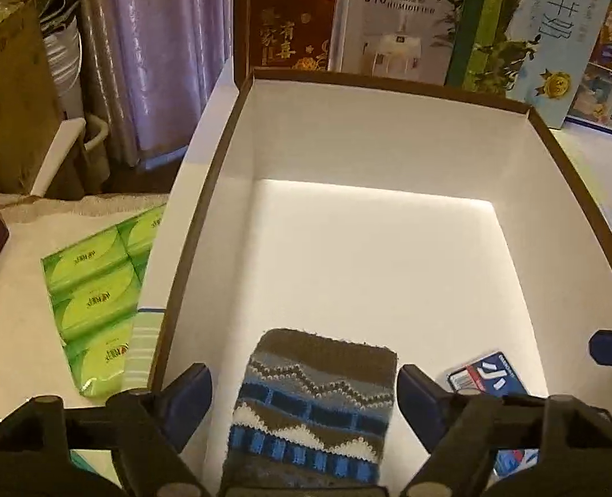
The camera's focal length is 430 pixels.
Q1. Does this frame include the box?
A1. Yes

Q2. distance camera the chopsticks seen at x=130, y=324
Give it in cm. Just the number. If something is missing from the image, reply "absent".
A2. absent

